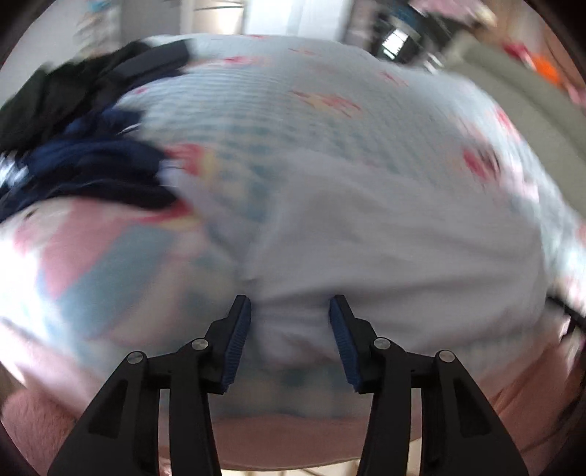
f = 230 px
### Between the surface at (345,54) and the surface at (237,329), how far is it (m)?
approximately 1.18 metres

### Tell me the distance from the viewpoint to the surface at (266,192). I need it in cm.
approximately 17 centimetres

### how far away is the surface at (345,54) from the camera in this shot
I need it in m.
approximately 0.76 metres

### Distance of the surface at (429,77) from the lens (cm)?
approximately 70 centimetres

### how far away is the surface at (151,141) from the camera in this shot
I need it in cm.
approximately 20 centimetres

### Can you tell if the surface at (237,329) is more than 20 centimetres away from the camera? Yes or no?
no

